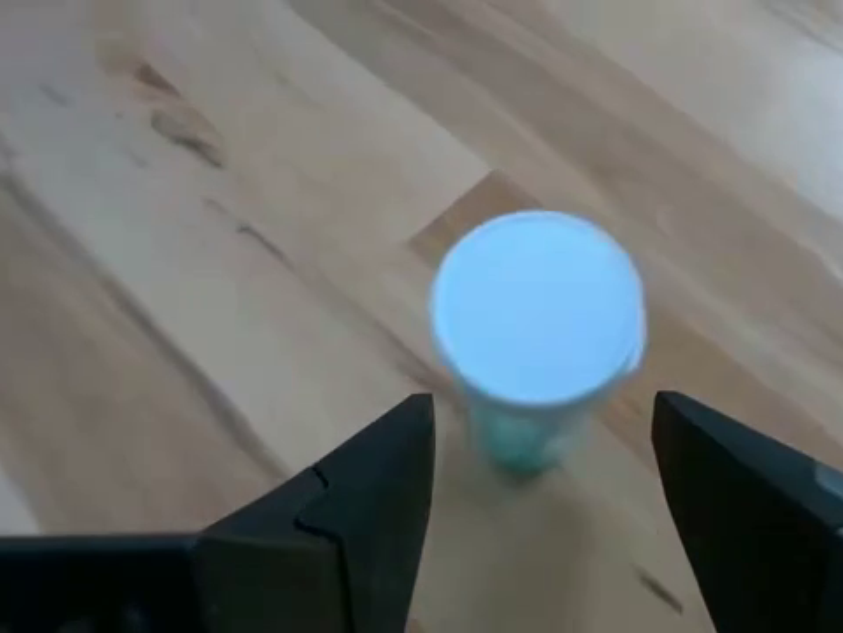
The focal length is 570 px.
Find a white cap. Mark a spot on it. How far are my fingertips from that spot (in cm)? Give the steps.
Where the fingertips would meet: pixel (554, 414), depth ≈ 10.9 cm
White cap: pixel (538, 331), depth ≈ 7.0 cm
Forward = object depth - fingertip depth = 7.0 - 10.9 = -3.9 cm
Right of the fingertips ≈ -0.6 cm
Down from the fingertips ≈ -1.7 cm
Total distance = √(forward² + right² + down²) = √((-3.9)² + (-0.6)² + (-1.7)²) = 4.3 cm
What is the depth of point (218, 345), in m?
0.136
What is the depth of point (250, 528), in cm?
5.8
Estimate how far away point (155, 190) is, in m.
0.153
